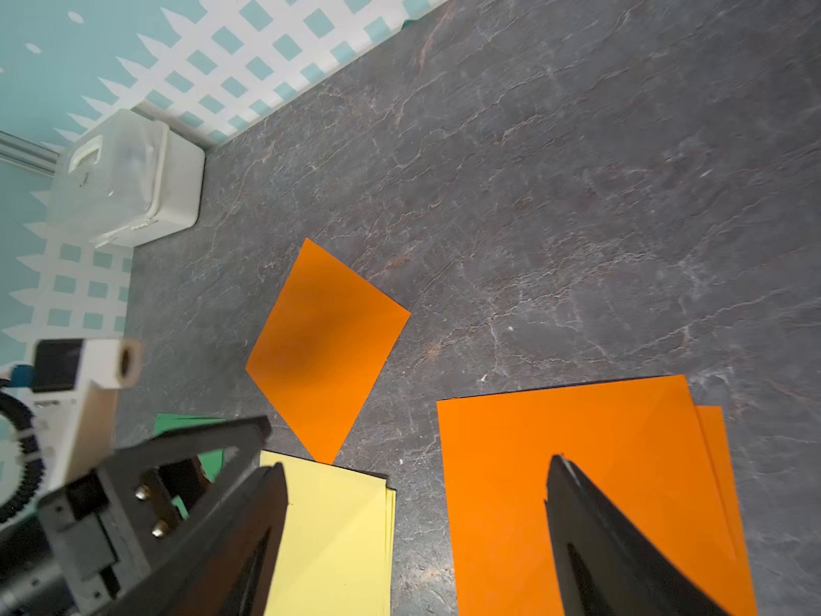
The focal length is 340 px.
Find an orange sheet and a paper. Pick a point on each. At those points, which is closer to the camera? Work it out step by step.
Orange sheet: at (333, 328), depth ≈ 40.7 cm
Paper: at (336, 542), depth ≈ 35.5 cm
Compare the depths: 35.5 < 40.7
Closer to the camera: paper
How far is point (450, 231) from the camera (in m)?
0.349
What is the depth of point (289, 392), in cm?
42.6
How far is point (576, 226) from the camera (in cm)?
29.0
